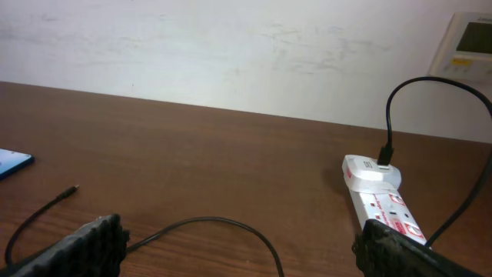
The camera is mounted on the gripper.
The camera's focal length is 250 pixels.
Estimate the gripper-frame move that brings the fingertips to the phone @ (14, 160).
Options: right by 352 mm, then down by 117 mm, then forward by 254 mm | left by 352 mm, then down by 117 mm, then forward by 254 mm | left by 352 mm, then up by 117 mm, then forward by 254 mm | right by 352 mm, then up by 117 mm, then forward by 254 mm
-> left by 352 mm, then down by 117 mm, then forward by 254 mm
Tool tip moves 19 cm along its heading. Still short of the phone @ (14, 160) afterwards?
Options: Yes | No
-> Yes
